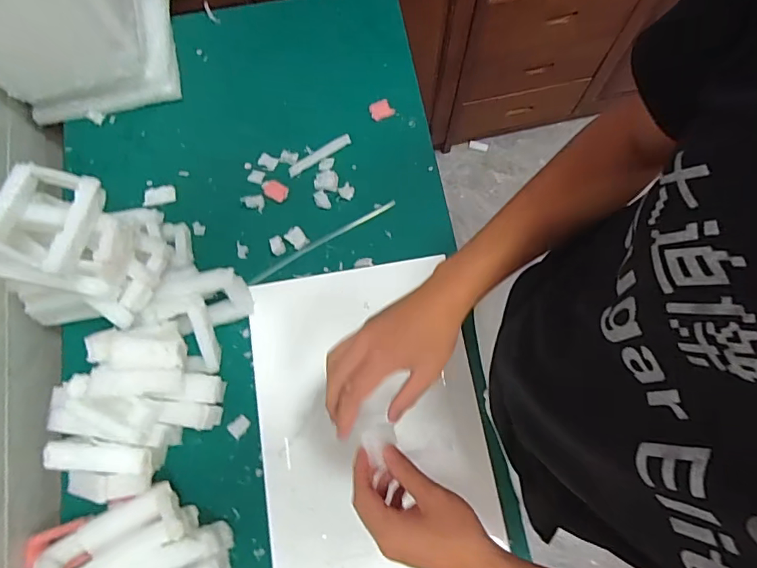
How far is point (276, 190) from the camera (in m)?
0.76
